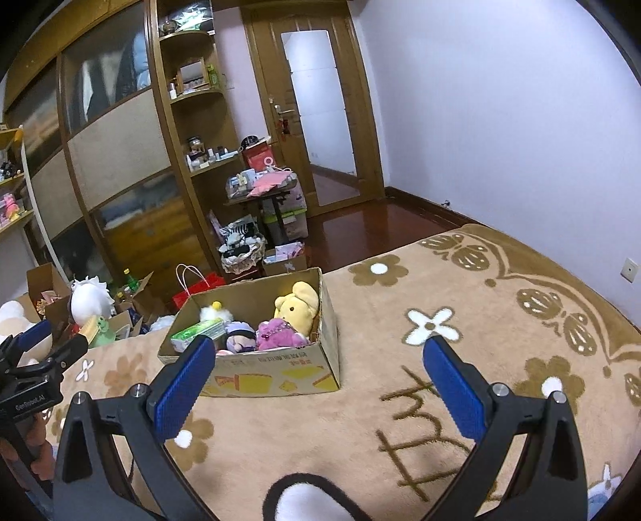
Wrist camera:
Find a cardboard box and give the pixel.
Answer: (277, 377)
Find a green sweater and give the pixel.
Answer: There isn't a green sweater in this view.
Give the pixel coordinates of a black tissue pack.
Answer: There isn't a black tissue pack in this view.
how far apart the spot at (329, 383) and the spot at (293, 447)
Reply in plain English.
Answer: Estimated: 10 cm.
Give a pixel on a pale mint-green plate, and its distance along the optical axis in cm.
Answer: There isn't a pale mint-green plate in this view.
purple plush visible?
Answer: yes
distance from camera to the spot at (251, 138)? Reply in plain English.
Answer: Looks like 153 cm.
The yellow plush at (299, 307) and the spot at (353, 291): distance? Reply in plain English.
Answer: 15 cm or so.
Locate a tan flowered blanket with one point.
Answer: (401, 361)
